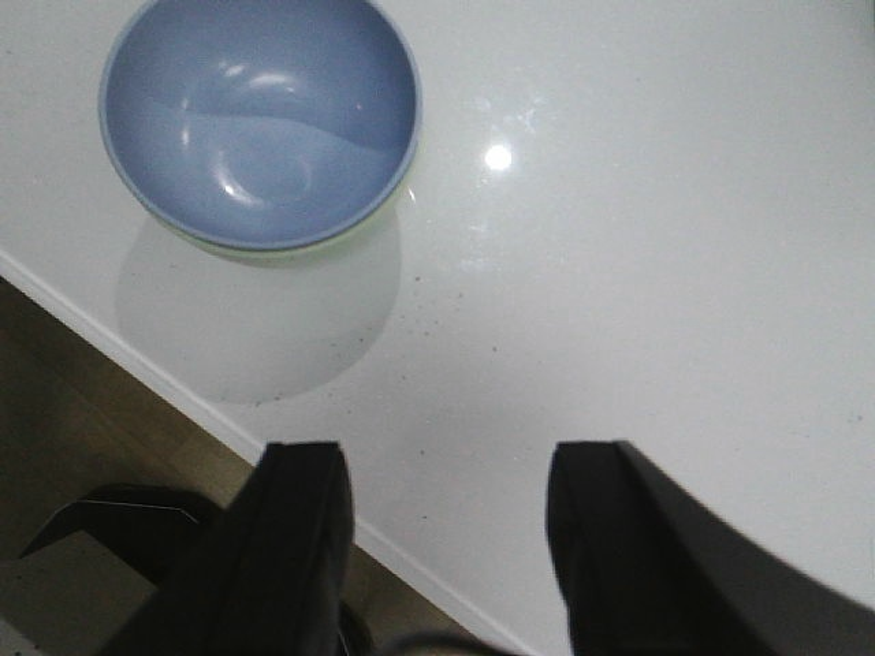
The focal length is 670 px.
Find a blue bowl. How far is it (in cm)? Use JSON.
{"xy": [261, 118], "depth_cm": 34.9}
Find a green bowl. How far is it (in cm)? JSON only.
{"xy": [263, 151], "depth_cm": 34.7}
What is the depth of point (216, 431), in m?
0.316
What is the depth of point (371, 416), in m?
0.321
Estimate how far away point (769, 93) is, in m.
0.391
